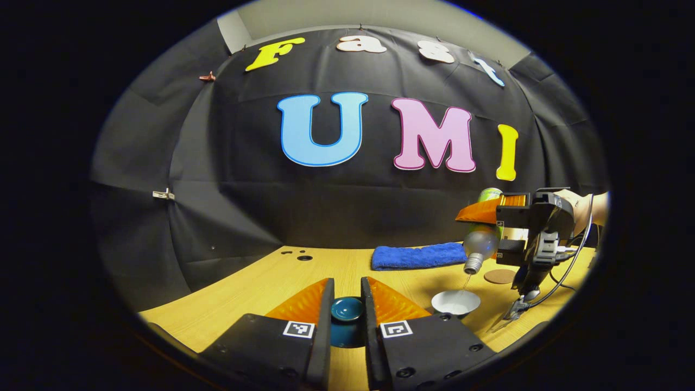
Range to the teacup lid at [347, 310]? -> 10.2 centimeters
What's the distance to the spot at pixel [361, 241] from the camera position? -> 65.9 centimeters
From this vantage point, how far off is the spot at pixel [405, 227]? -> 63.5 centimeters
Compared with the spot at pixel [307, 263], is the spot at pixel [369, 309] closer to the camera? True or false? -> true
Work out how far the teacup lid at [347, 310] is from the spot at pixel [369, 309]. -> 2.5 centimeters
